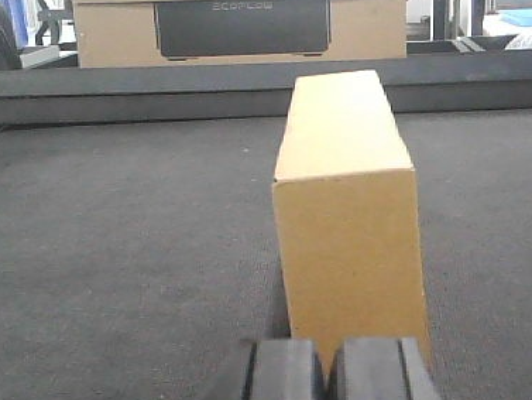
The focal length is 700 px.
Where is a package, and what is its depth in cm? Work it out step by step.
Location: (347, 209)
Edges: (277, 229), (418, 211)
Apparent span = √((418 − 277)² + (229 − 211)²) = 142 px
Physical span ≈ 5.5 cm
Distance = focal length × physical span / apparent span = 700 × 5.5 / 142 = 27.1 cm
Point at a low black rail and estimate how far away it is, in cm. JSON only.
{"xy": [443, 75], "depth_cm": 98.2}
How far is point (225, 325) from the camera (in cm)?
44.9
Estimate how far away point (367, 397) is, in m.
0.10
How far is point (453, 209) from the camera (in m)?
0.63
